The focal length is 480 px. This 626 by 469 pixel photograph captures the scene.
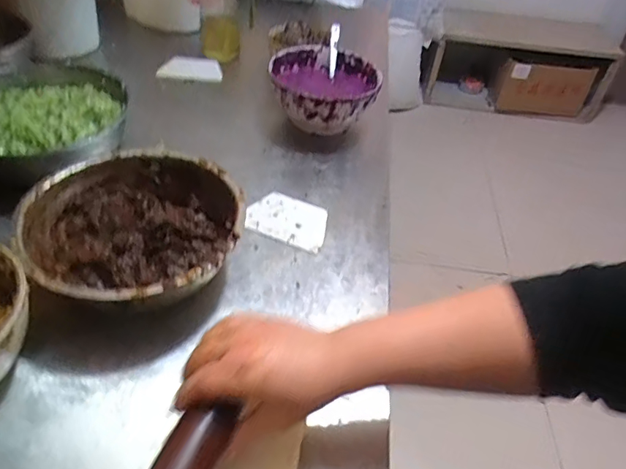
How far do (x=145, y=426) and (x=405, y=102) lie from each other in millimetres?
2628

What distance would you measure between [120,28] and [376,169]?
746mm

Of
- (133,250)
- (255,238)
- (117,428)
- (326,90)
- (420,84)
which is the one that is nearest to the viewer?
(117,428)

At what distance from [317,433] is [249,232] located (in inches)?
10.28

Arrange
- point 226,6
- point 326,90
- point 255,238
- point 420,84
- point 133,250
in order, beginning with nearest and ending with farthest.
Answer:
1. point 133,250
2. point 255,238
3. point 326,90
4. point 226,6
5. point 420,84

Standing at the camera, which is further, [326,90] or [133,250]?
[326,90]

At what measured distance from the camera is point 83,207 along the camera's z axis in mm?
558

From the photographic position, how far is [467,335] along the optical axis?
0.35 metres

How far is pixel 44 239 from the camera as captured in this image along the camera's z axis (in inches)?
19.65

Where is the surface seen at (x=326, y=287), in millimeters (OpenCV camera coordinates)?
(15, 61, 547)

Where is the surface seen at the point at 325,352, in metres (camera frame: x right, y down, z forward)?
(0.009, 0.088, 0.359)

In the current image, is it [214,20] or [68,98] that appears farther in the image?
[214,20]

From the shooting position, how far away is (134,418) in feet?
1.38

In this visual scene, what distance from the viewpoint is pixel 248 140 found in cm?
94.1

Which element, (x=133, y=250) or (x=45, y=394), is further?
(x=133, y=250)

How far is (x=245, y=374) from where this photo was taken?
0.34m

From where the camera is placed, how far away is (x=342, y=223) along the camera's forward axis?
0.62 metres

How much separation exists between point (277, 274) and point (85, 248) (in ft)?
0.68

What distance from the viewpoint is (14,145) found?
638 millimetres

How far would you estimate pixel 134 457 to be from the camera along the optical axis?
0.40 metres

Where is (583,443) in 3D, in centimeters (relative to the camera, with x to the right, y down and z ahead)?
(21.2, 16.3, 37.4)

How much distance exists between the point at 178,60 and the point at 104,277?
54.8 cm

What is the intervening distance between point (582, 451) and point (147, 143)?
96.8 cm
